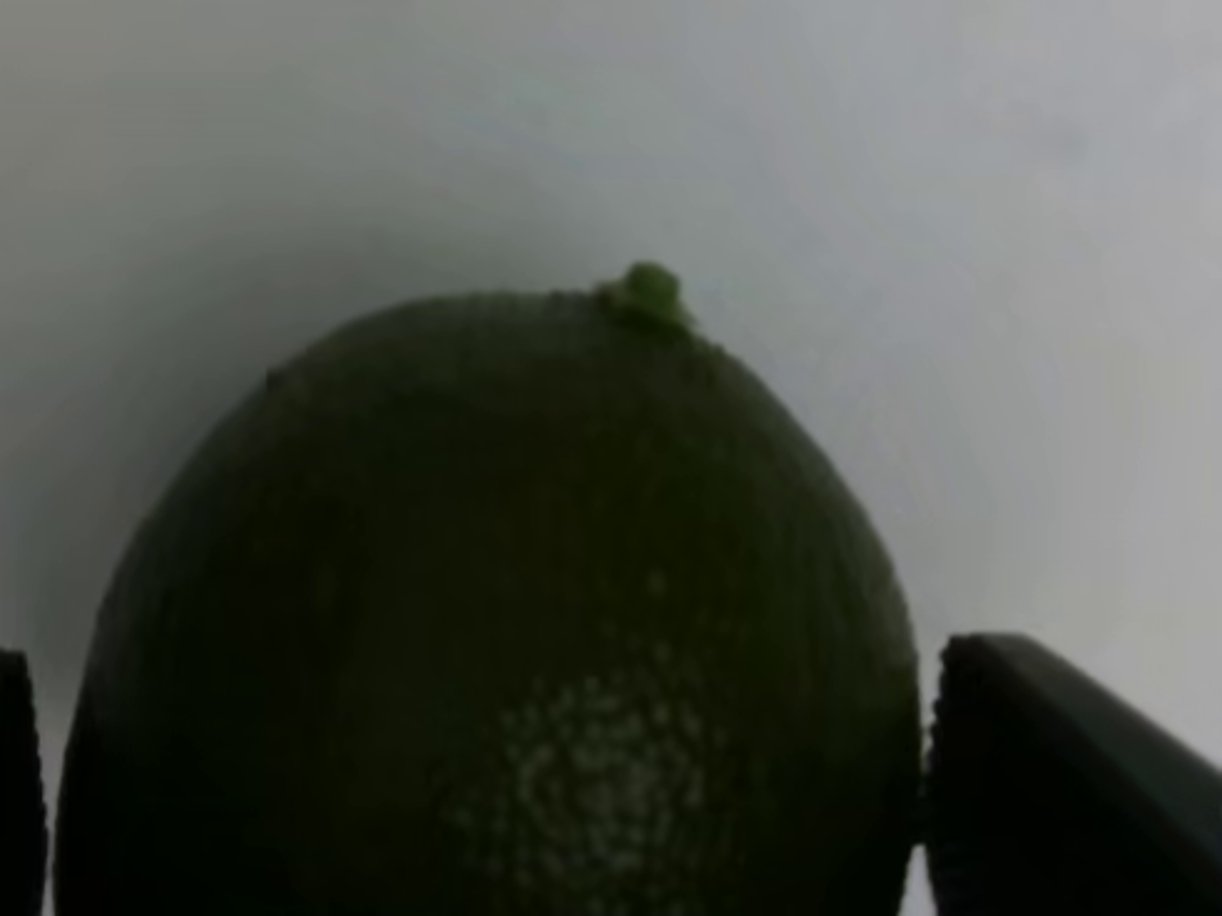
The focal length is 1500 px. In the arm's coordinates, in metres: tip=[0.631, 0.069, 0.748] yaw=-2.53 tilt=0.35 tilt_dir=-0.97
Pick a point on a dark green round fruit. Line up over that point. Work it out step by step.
Dark green round fruit: pixel (489, 616)
Going straight down, the gripper lands at: (480, 695)
Gap right in the image ≈ 0.000 m
Gap up in the image ≈ 0.014 m
Image right, in the arm's axes = (cos(yaw), sin(yaw)) = (cos(-2.53), sin(-2.53)) = (-0.819, -0.574)
Image up, in the arm's axes = (-sin(yaw), cos(yaw)) = (0.574, -0.819)
Move = gap right · image right + gap up · image up = 0.000 · (-0.819, -0.574) + 0.014 · (0.574, -0.819) = (0.008, -0.011) m
Goal = tip + move = (0.631, 0.069) + (0.008, -0.011) = (0.639, 0.058) m
Length of the move = √(0.008² + (-0.011)²) = 0.014 m
Lined up to begin with (within 0.02 m)? 0.014 < 0.02, so yes
